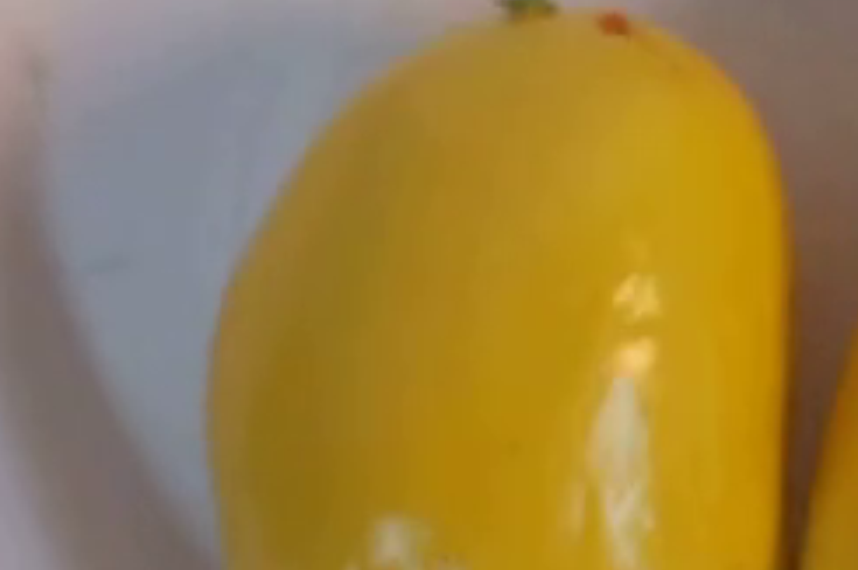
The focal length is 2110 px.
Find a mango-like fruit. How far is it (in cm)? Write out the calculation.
Location: (502, 358)
Opposite edges: (215, 466), (782, 466)
Size in pixels = 782 - 215 = 567 px
Physical size ~ 6.1 cm
Depth = focal length * physical size / size in pixels = 2110 * 6.1 / 567 = 22.7 cm
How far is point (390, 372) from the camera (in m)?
0.211
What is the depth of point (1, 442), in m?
0.269
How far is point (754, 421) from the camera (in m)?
0.227
